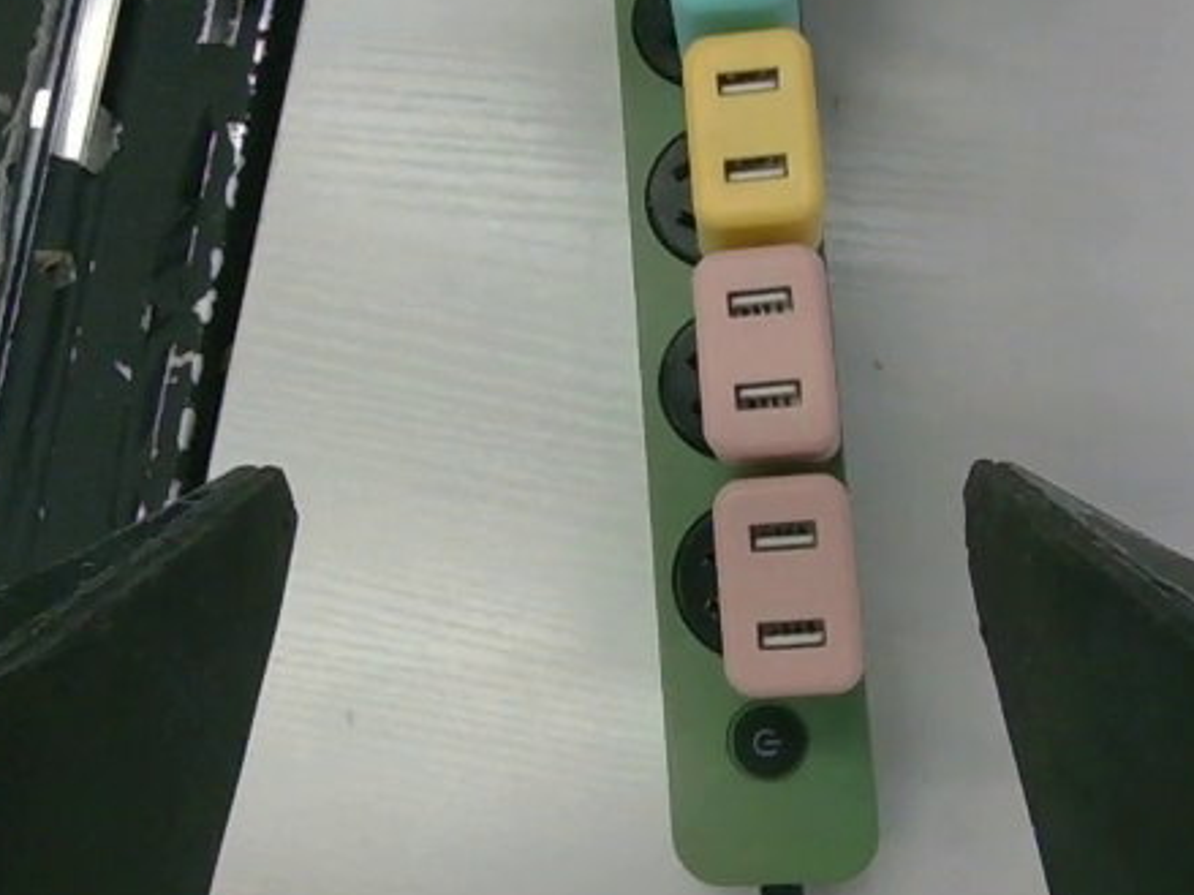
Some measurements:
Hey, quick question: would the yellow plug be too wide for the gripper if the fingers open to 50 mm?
no
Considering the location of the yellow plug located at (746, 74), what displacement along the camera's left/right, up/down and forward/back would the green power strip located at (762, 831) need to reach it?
left 6 mm / up 159 mm / back 21 mm
